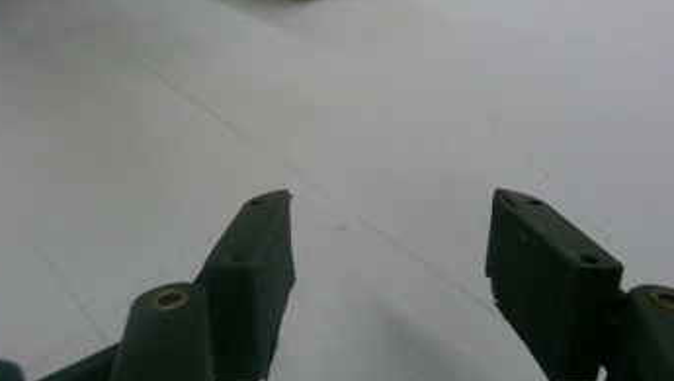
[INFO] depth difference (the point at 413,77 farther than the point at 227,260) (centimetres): 15
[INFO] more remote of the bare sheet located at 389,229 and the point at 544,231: bare sheet located at 389,229
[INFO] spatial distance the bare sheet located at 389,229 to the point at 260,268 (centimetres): 9
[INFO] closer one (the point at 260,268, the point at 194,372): point at 194,372
